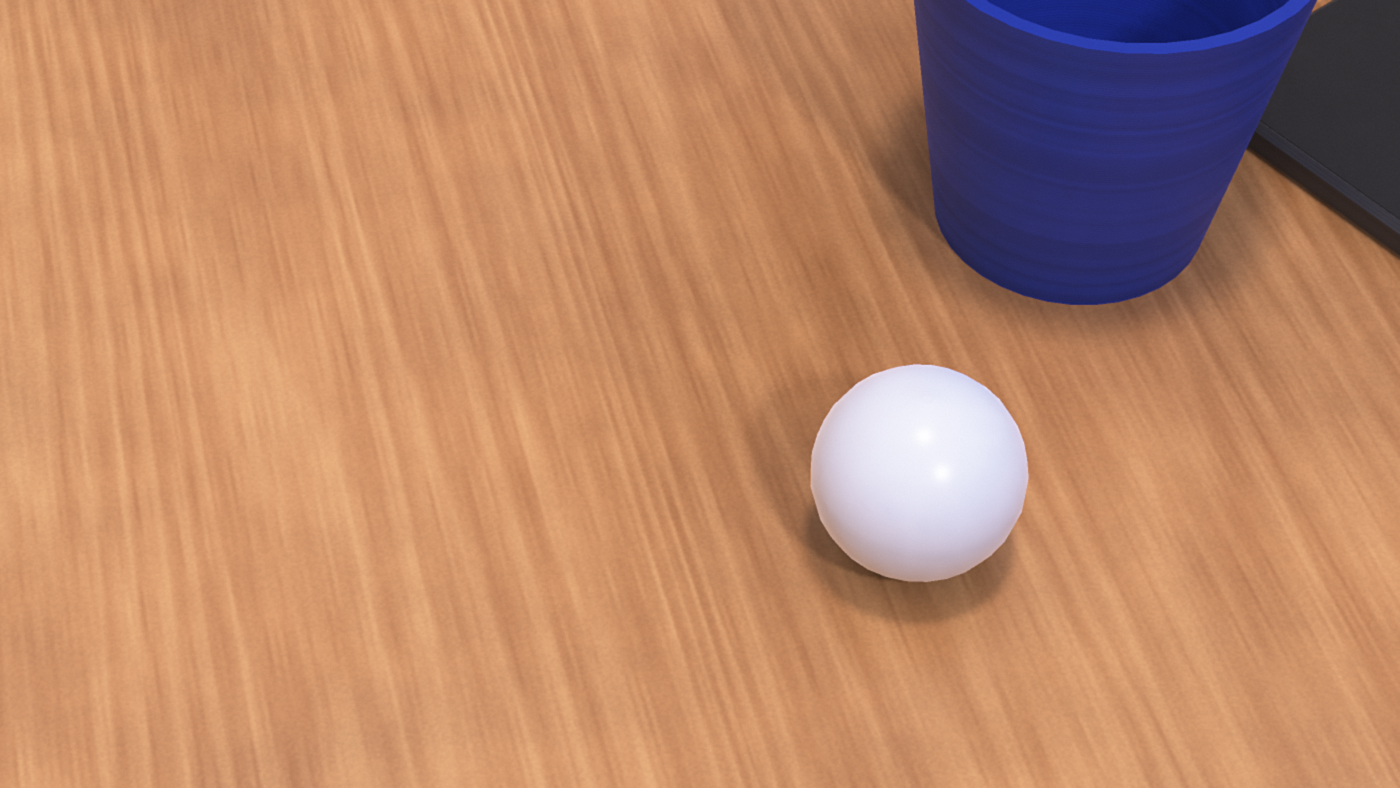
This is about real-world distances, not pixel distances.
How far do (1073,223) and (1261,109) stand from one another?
0.042 meters

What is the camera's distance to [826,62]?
0.562 m

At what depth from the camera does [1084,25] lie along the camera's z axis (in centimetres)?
53.1

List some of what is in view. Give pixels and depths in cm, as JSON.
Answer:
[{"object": "ball", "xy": [919, 473], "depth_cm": 43.3}]

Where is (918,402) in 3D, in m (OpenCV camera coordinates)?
(0.039, 0.002, 0.438)

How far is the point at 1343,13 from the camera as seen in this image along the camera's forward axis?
1.850ft

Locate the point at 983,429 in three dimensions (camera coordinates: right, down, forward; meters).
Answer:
(0.050, 0.006, 0.438)

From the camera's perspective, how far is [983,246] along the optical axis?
50.8 centimetres

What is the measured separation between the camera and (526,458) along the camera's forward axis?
0.480 m

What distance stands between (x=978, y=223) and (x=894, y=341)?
0.030m

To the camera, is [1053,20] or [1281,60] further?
[1053,20]

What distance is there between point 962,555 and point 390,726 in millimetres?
106

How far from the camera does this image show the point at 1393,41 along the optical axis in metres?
0.557

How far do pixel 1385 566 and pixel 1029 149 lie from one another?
0.340ft

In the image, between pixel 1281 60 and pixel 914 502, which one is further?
pixel 1281 60

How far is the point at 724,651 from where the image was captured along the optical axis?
1.475 ft

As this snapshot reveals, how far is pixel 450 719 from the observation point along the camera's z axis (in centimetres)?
43.8

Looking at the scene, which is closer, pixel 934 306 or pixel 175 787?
pixel 175 787
